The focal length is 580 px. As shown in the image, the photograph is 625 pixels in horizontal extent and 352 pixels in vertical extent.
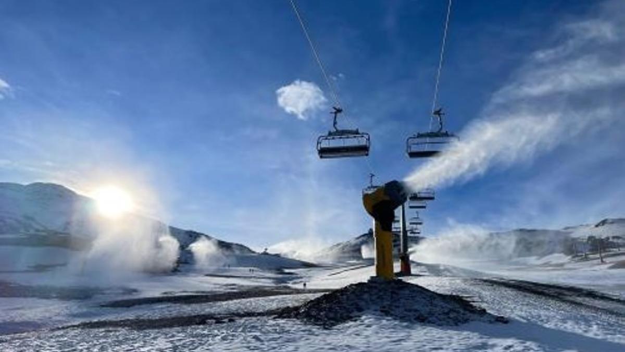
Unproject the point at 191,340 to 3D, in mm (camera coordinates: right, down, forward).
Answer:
(-3355, 4579, 16125)

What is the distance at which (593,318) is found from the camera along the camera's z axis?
72.1 feet

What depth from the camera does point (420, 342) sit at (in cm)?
1522

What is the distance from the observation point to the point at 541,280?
233ft

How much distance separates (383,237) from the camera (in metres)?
23.4

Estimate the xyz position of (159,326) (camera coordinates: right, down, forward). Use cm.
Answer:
(-547, 537, 2067)

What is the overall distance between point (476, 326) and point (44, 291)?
173 feet

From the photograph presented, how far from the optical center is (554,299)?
99.5 feet

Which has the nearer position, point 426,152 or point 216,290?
point 426,152

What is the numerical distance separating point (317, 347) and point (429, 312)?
19.0 feet

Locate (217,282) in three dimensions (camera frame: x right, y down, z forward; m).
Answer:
(-13.03, 14.56, 79.44)

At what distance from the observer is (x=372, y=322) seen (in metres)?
17.8

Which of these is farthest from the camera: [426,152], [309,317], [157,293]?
[157,293]

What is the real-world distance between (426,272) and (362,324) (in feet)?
175

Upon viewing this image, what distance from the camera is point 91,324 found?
1015 inches

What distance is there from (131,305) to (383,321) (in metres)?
26.4

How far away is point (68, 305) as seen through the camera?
4328cm

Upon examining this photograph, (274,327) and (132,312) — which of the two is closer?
(274,327)

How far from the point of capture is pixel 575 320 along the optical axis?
20.5 m

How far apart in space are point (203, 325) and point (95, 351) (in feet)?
14.9

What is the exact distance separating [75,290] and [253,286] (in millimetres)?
20333

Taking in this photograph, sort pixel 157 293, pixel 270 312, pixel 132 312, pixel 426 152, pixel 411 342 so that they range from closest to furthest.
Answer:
pixel 411 342
pixel 270 312
pixel 426 152
pixel 132 312
pixel 157 293

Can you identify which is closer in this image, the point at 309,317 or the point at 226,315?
the point at 309,317
